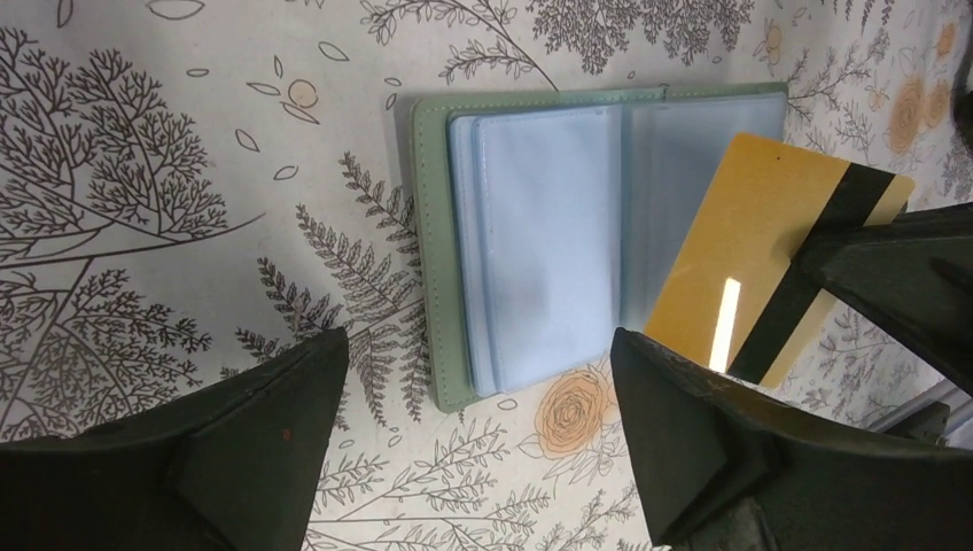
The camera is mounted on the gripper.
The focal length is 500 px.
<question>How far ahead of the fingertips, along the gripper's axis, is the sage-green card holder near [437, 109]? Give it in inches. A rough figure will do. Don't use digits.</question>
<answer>Two inches</answer>
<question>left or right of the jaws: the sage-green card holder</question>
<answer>Left</answer>
